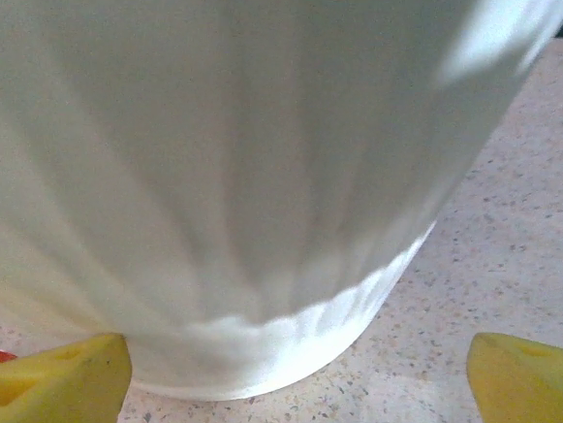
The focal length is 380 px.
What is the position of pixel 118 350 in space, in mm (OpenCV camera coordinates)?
(-38, 33, 90)

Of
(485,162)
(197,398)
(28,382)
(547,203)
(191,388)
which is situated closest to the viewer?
(28,382)

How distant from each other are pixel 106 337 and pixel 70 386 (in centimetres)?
1.7

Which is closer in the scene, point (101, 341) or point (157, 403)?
point (101, 341)

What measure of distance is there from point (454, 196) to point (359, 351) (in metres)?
0.132

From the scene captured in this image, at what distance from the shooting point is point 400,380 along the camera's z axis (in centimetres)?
19.0

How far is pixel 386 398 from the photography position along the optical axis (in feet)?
0.607

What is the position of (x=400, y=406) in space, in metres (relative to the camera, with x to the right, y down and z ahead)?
(0.058, 0.095, 0.183)

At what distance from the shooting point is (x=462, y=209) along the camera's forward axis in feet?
0.836

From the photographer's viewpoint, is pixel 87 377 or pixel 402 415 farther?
pixel 402 415

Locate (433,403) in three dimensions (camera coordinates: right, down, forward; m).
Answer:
(0.075, 0.094, 0.183)

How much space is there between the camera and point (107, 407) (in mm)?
85

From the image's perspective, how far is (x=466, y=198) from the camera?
0.853ft

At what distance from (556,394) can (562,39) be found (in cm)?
45.6

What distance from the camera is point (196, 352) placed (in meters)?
0.116

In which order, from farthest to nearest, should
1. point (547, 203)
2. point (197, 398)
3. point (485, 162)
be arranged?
point (485, 162) → point (547, 203) → point (197, 398)

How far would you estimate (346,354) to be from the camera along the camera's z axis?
0.199 metres

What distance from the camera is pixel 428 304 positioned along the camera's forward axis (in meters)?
0.214

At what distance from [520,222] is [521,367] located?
0.686 ft

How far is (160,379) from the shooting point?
14.2 centimetres

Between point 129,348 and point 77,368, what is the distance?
0.035 meters

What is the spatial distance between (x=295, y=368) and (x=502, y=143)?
245 mm

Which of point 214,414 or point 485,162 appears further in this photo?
point 485,162
